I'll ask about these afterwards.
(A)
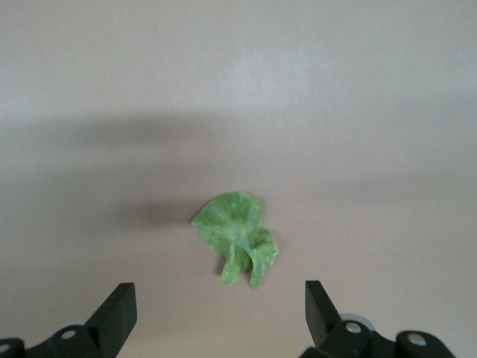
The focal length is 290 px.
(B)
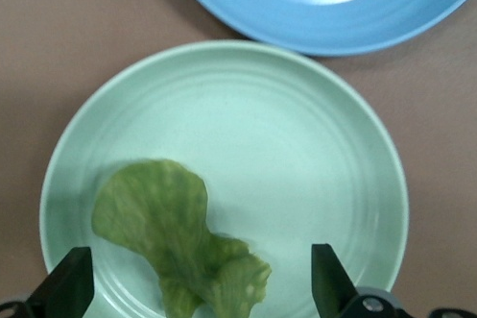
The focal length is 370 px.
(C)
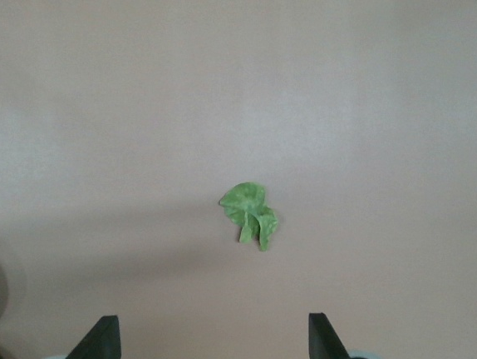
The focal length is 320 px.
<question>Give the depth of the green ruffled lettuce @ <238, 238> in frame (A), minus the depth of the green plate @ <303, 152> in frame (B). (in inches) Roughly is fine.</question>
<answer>5 in</answer>
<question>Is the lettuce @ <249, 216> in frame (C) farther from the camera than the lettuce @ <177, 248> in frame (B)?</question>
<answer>Yes</answer>
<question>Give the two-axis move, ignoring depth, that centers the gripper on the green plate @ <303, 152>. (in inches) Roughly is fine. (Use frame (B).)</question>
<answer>Right 2 in, then up 1 in</answer>
